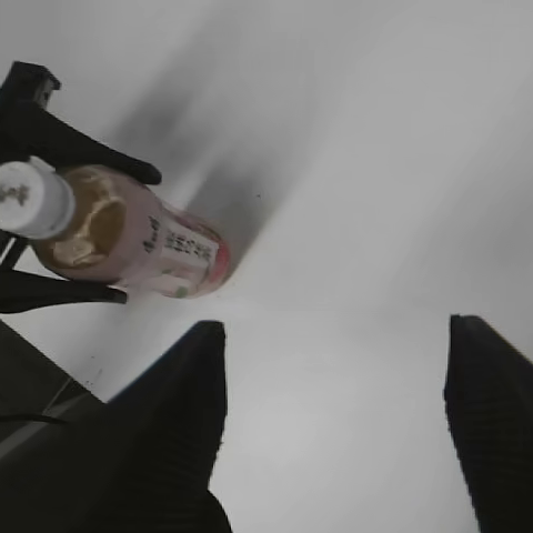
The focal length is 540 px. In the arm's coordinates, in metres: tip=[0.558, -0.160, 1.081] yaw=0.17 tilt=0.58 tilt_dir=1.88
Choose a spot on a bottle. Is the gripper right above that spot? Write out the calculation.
Bottle: at (141, 238)
Where the gripper would land: (365, 336)
Error right in the image ~ -0.112 m
Error up in the image ~ 0.054 m
Image right, in the arm's axes = (cos(yaw), sin(yaw)) = (cos(0.17), sin(0.17)) = (0.986, 0.169)
Image up, in the arm's axes = (-sin(yaw), cos(yaw)) = (-0.169, 0.986)
Move = error right * image right + error up * image up = -0.112 * (0.986, 0.169) + 0.054 * (-0.169, 0.986) = (-0.120, 0.034) m
Target = tip + move = (0.558, -0.160) + (-0.120, 0.034) = (0.438, -0.126) m
Length of the move = sqrt((-0.120)**2 + 0.034**2) = 0.125 m
Lined up (within 0.02 m)? 0.125 >= 0.02, so no
